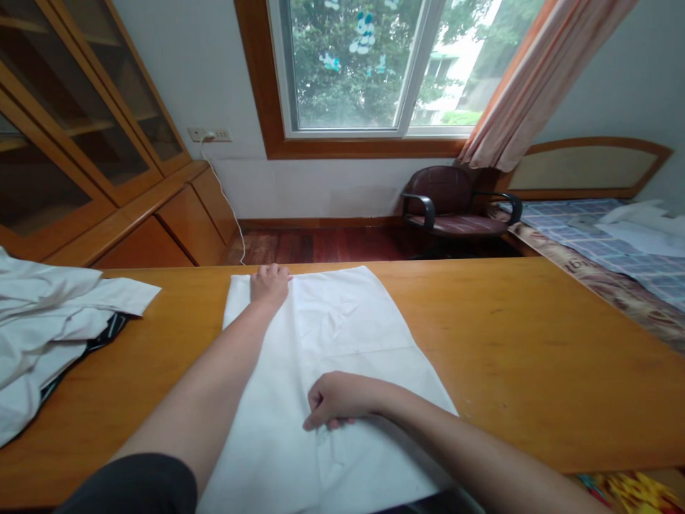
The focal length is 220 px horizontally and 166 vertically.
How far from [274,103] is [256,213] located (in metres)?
0.891

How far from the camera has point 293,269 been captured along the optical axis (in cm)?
57.8

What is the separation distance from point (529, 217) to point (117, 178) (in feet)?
8.587

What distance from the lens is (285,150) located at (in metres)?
1.400

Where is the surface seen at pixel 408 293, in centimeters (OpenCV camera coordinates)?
(16.1, 12.2, 57.1)

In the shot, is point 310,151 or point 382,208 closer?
point 310,151

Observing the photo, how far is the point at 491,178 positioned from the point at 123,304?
6.740 feet

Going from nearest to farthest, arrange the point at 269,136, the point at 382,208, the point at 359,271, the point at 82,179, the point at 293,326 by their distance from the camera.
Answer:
the point at 293,326
the point at 359,271
the point at 82,179
the point at 269,136
the point at 382,208

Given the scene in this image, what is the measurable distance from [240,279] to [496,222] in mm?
1624

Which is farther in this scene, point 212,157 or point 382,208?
point 382,208

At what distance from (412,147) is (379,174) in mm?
285

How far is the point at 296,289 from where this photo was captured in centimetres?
52.3

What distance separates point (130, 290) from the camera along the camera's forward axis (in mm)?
450

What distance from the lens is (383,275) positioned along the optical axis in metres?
0.621

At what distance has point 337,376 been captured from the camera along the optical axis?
335mm

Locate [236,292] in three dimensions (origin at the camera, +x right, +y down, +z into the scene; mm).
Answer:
(-243, 110, 491)

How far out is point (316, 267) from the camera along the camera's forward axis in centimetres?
60.0

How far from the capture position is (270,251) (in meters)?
1.661

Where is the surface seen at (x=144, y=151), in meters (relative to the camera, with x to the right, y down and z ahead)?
(-0.901, -0.639, 0.932)

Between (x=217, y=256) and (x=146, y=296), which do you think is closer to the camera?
(x=146, y=296)

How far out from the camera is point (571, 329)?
1.656 ft

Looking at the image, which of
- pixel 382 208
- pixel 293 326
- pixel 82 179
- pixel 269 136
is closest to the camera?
pixel 293 326

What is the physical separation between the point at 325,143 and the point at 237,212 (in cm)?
90.3
